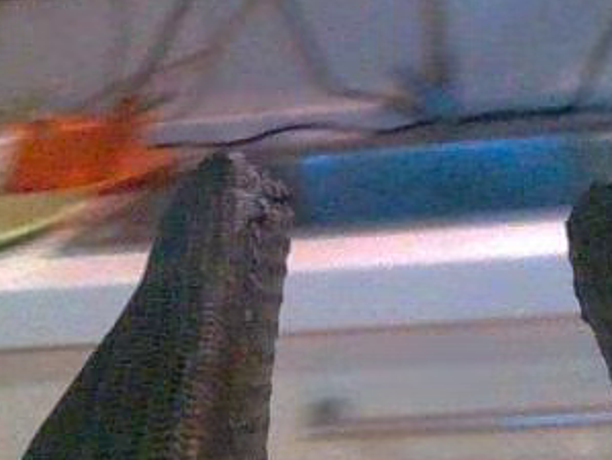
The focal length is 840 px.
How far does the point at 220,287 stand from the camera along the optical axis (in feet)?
0.247

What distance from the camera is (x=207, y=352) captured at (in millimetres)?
69

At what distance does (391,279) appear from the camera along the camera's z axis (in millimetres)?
420

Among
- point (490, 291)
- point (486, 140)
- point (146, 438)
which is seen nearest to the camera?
point (146, 438)

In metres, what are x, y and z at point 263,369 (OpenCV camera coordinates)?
(-0.004, 0.014, 0.083)

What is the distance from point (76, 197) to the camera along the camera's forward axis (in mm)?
630

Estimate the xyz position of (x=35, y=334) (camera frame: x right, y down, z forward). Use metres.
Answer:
(-0.147, 0.057, 0.465)

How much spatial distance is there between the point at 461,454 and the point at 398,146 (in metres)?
0.430

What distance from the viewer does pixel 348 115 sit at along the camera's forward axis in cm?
91.2

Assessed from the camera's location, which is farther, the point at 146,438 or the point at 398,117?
the point at 398,117

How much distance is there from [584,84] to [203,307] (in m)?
0.883

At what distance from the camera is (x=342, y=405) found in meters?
0.449

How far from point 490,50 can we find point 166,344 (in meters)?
0.869

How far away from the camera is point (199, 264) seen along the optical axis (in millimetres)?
78

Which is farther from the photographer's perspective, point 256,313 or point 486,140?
point 486,140

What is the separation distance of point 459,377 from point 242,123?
0.560m

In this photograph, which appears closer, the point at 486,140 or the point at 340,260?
the point at 340,260

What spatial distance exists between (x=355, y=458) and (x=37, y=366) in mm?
184

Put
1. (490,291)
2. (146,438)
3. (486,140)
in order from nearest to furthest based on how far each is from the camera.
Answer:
(146,438) < (490,291) < (486,140)

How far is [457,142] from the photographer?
0.782m

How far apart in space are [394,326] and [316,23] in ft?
1.766

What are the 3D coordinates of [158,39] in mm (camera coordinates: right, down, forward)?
(-163, -212, 917)

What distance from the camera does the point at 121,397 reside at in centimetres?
6.7
